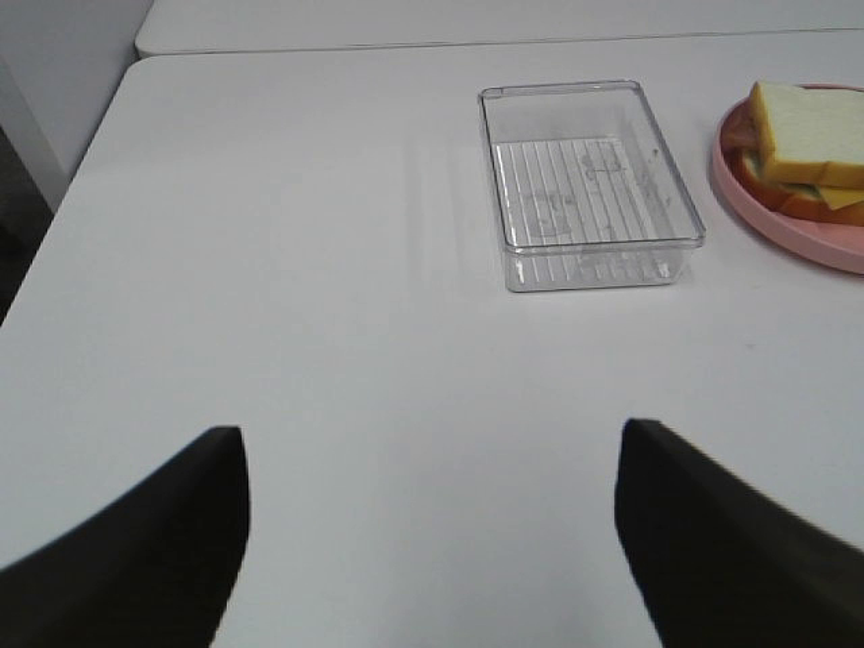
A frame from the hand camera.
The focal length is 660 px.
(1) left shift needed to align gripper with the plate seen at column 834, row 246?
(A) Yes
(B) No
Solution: (B)
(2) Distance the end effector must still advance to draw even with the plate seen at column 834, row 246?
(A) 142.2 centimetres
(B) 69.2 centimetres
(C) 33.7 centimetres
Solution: (C)
